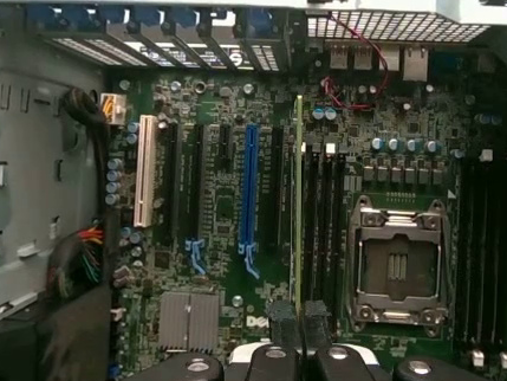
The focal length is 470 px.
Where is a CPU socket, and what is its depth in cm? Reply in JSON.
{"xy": [397, 281], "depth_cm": 35.2}
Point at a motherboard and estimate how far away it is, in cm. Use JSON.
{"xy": [355, 194], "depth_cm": 35.9}
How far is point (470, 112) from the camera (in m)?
0.356
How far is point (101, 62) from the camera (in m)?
0.352
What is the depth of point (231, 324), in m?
0.362
